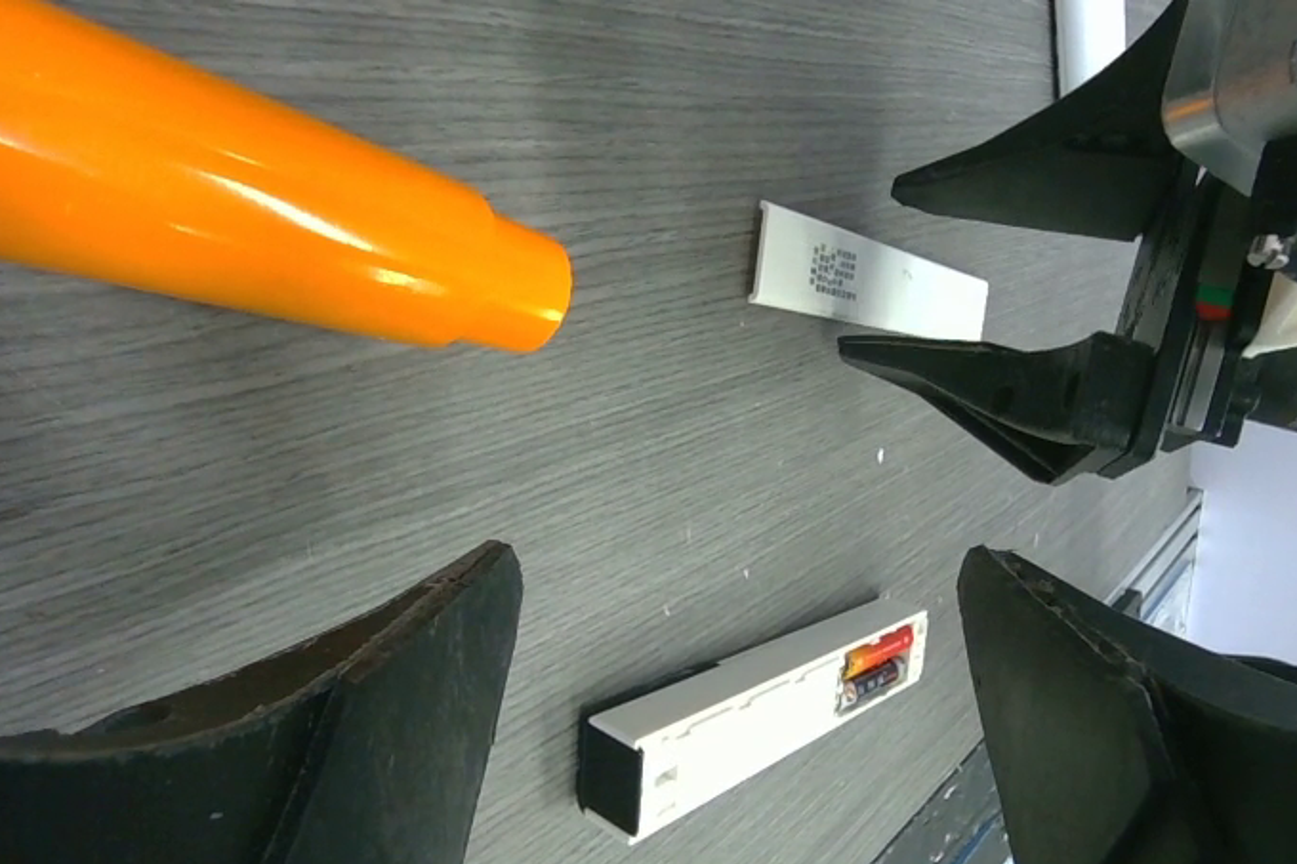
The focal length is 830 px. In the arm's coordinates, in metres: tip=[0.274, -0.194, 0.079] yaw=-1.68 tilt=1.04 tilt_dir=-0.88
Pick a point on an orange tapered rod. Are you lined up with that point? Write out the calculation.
Orange tapered rod: pixel (153, 182)
Spot straight below the gripper: (523, 498)
Error right in the image ≈ -0.073 m
Error up in the image ≈ 0.061 m
Image right, in the arm's axes = (cos(yaw), sin(yaw)) = (cos(-1.68), sin(-1.68)) = (-0.109, -0.994)
Image up, in the arm's axes = (-sin(yaw), cos(yaw)) = (0.994, -0.109)
Move = error right × image right + error up × image up = -0.073 × (-0.109, -0.994) + 0.061 × (0.994, -0.109) = (0.069, 0.066) m
Target = tip + move = (0.274, -0.194) + (0.069, 0.066) = (0.343, -0.128) m
Distance to move = √(0.069² + 0.066²) = 0.095 m
Lined up (within 0.02 m)? 0.095 ≥ 0.02, so no
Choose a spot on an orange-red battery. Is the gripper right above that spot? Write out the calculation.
Orange-red battery: pixel (895, 643)
Spot straight below the gripper: (523, 498)
Error right in the image ≈ 0.138 m
Error up in the image ≈ -0.078 m
Image right, in the arm's axes = (cos(yaw), sin(yaw)) = (cos(-1.68), sin(-1.68)) = (-0.109, -0.994)
Image up, in the arm's axes = (-sin(yaw), cos(yaw)) = (0.994, -0.109)
Move = error right × image right + error up × image up = 0.138 × (-0.109, -0.994) + (-0.078) × (0.994, -0.109) = (-0.093, -0.129) m
Target = tip + move = (0.274, -0.194) + (-0.093, -0.129) = (0.181, -0.323) m
Distance to move = √((-0.093)² + (-0.129)²) = 0.159 m
Lined up (within 0.02 m)? 0.159 ≥ 0.02, so no
